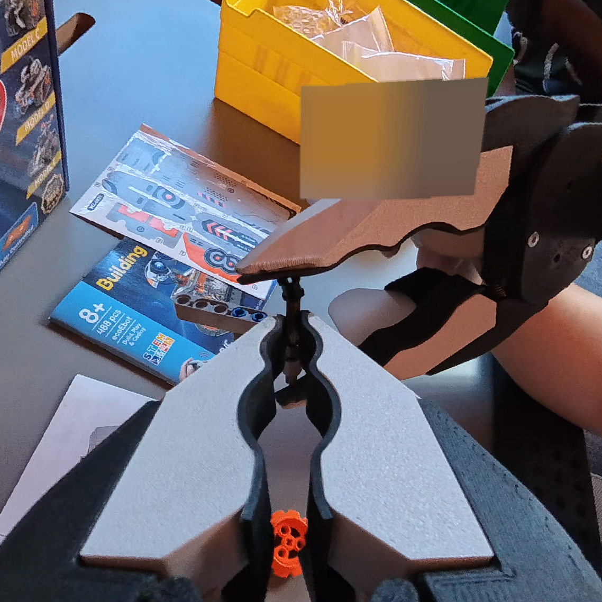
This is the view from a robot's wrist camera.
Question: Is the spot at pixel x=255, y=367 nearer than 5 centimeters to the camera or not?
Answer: no

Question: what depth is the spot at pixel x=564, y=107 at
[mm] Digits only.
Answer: 162

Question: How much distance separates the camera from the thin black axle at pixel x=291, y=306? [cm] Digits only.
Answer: 14

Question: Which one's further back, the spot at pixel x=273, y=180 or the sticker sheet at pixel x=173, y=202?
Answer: spot at pixel x=273, y=180

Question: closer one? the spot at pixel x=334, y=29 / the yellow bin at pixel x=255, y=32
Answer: yellow bin at pixel x=255, y=32

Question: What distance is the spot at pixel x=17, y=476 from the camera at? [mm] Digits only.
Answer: 233

